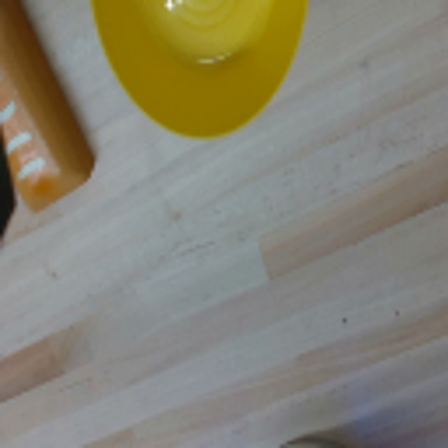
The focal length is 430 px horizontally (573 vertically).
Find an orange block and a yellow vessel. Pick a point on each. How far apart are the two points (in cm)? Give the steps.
Orange block: pixel (36, 120), depth ≈ 28.7 cm
Yellow vessel: pixel (197, 57), depth ≈ 28.5 cm
Offset in the image plane ≈ 11.0 cm
Depth offset = 28.7 − 28.5 = 0.2 cm
Total distance = √(offset in the image plane² + depth offset²) = √(11.0² + 0.2²) = 11.0 cm
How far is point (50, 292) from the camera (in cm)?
36.4
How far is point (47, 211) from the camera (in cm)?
33.7
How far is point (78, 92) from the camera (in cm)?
29.9
